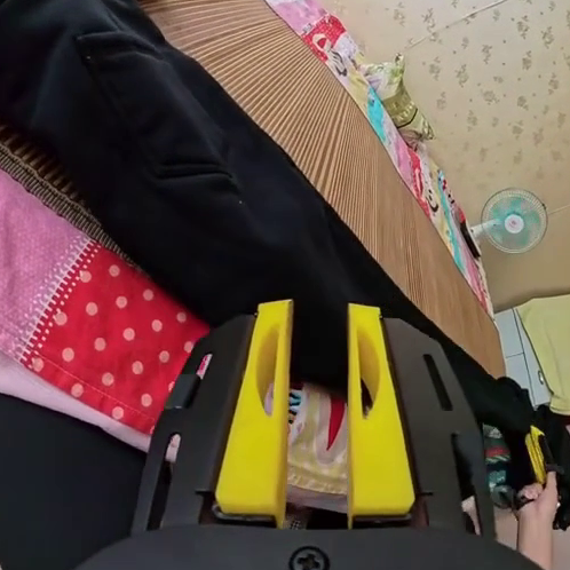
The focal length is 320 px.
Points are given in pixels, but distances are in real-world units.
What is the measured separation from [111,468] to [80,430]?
0.132ft

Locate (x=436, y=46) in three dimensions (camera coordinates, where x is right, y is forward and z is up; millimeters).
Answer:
(908, 1599, 1561)

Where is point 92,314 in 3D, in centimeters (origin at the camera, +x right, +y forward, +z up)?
(-16.0, 24.3, -2.1)

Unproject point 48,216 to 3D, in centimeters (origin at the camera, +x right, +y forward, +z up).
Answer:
(-20.6, 23.8, 6.1)

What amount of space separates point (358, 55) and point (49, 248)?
2049 mm

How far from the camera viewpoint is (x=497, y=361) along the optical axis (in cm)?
149.9

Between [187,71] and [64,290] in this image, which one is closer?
[64,290]

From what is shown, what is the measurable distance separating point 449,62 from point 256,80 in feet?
6.002

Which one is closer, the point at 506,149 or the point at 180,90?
the point at 180,90

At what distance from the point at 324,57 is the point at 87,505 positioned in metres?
1.428

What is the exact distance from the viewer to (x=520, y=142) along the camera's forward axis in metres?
1.863

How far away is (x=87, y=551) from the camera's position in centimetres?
17.0

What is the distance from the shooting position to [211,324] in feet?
1.021

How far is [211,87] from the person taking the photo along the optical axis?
360 mm

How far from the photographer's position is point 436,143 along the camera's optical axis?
6.826 feet

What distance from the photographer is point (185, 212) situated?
0.261m

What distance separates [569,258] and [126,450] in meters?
3.627

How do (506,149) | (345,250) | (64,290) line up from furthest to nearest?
(506,149)
(345,250)
(64,290)

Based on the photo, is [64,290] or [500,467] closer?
[64,290]

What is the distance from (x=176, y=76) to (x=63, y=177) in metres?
0.160

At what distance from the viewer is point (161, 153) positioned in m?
0.248

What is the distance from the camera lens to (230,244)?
0.941ft

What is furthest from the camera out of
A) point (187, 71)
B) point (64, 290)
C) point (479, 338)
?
point (479, 338)
